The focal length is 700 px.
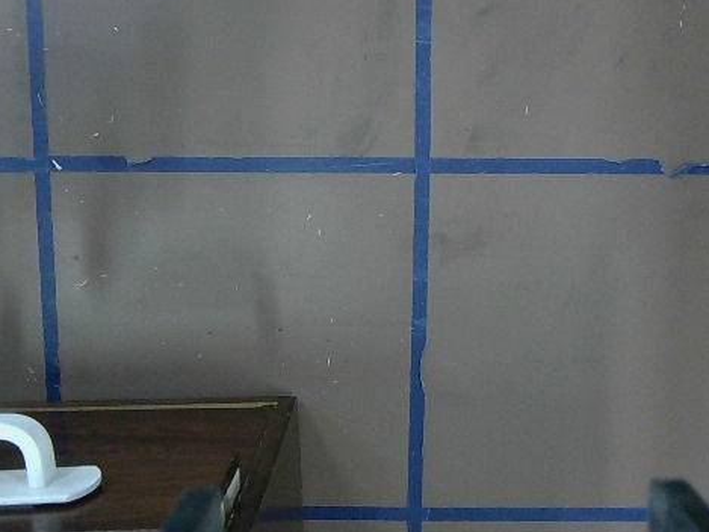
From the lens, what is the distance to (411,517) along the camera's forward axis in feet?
1.601

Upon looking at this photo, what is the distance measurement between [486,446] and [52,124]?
353mm

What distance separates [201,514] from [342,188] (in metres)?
0.330

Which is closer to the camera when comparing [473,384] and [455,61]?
[455,61]

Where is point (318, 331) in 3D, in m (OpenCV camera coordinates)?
(-0.024, 0.043, 0.467)

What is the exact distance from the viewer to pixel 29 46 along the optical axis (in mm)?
441

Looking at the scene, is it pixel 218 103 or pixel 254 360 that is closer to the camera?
pixel 218 103

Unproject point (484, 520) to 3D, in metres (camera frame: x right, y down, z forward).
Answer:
(0.090, 0.176, 0.487)

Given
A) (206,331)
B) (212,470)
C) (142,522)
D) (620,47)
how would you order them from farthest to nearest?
(206,331) > (620,47) > (212,470) > (142,522)

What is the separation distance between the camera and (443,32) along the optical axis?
0.432m

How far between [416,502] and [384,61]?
0.296 metres

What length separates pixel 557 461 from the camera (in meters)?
0.478

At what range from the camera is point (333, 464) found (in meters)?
0.483

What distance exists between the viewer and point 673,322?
0.459m

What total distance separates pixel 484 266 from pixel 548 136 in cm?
9.2

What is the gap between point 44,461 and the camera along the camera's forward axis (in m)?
0.352

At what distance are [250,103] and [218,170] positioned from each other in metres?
0.047

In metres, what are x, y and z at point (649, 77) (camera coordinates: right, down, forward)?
(0.186, -0.119, 0.433)

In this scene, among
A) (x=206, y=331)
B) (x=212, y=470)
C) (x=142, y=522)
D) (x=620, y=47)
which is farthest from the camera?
(x=206, y=331)

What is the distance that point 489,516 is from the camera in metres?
0.486

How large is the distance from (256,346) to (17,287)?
6.34 inches

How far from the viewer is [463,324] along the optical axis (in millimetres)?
463
